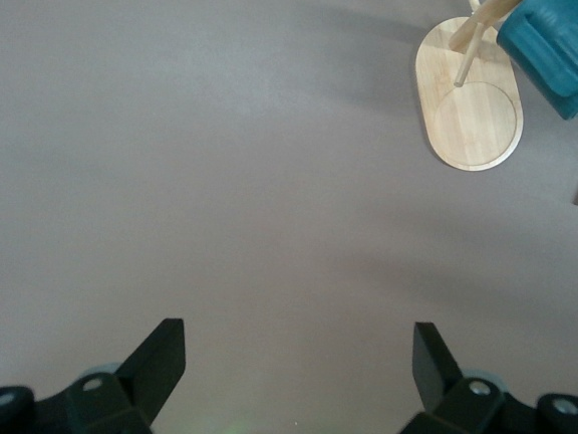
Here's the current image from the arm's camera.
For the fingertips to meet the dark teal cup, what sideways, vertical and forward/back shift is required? About 19.5 cm right, 17.1 cm up and 14.2 cm forward.
